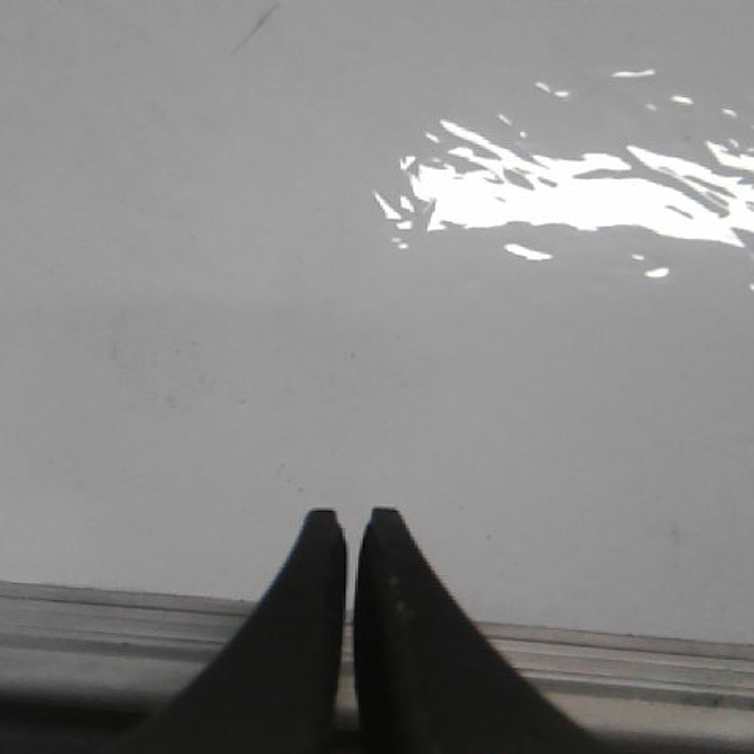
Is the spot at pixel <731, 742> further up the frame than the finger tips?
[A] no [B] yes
A

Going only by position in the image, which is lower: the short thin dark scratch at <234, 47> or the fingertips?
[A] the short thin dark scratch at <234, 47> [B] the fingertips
B

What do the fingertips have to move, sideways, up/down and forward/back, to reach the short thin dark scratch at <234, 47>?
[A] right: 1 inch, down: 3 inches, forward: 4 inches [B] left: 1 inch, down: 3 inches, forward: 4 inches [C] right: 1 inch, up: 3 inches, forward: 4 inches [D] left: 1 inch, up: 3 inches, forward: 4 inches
D

